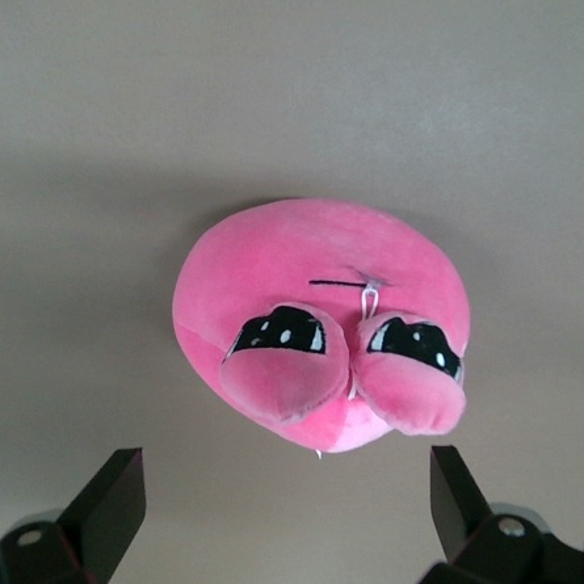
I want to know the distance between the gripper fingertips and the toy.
8.7 cm.
